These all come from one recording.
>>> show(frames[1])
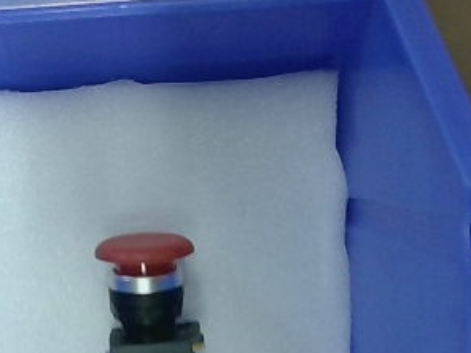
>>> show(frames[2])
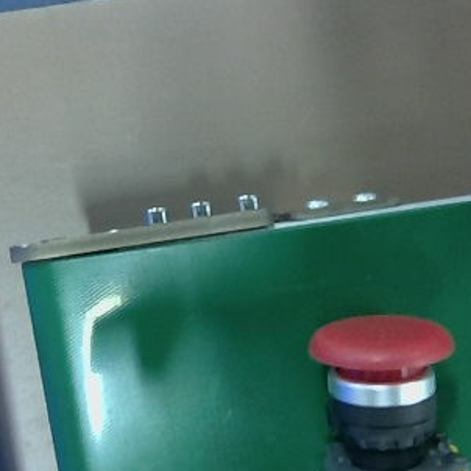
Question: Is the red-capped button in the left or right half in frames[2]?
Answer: Right

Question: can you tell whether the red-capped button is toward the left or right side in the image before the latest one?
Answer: Left

